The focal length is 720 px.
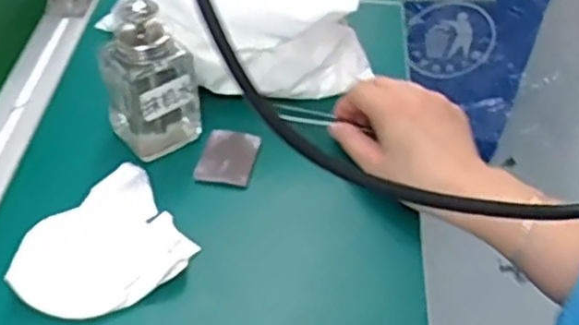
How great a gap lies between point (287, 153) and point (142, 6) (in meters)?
0.149

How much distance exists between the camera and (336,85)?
60.4 cm

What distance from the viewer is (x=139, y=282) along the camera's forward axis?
46.8cm

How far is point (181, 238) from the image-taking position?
49.4 centimetres

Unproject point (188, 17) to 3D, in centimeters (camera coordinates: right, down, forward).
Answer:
(-7.5, -11.1, 55.6)

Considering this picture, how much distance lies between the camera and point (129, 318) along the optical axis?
473mm

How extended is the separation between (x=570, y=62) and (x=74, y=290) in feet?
4.355

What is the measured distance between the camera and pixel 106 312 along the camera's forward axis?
46.3 cm

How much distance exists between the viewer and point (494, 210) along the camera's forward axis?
0.227 m

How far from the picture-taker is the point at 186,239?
1.627 ft

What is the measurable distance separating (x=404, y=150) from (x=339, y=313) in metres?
0.120

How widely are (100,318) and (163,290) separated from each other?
0.041m

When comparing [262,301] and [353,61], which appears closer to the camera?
[262,301]

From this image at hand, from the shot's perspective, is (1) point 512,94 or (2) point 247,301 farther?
(1) point 512,94

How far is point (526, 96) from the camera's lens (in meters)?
1.321

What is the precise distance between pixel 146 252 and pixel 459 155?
0.722ft

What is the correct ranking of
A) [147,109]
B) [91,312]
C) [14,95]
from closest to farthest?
[91,312] < [147,109] < [14,95]

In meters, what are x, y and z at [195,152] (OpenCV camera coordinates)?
(-0.072, -0.008, 0.569)

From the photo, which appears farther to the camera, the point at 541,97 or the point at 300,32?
the point at 541,97

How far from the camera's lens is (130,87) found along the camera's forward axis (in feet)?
1.708

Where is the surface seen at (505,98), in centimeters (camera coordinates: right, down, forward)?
(41.6, -12.4, 134.8)

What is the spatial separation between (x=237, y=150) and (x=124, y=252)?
0.121 metres

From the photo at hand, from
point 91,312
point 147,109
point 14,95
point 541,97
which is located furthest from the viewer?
point 541,97
